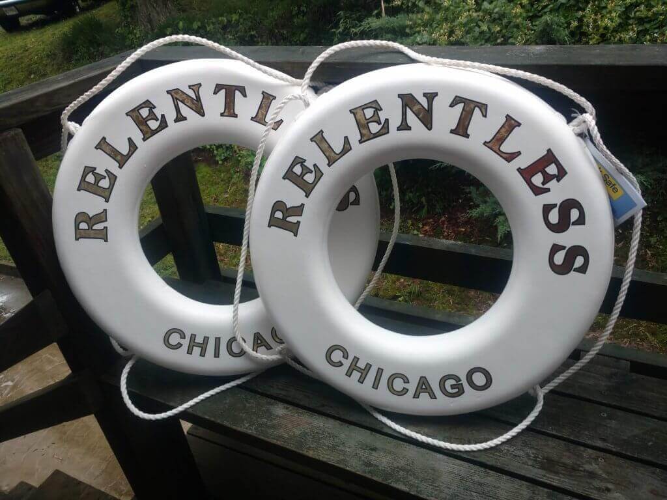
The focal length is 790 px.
the white life ring at pixel (525, 194)_width	0.60m.
distance camera to the product tag at pixel (616, 187)	1.29m.
estimated depth of the white life ring at pixel (525, 194)	1.28m.
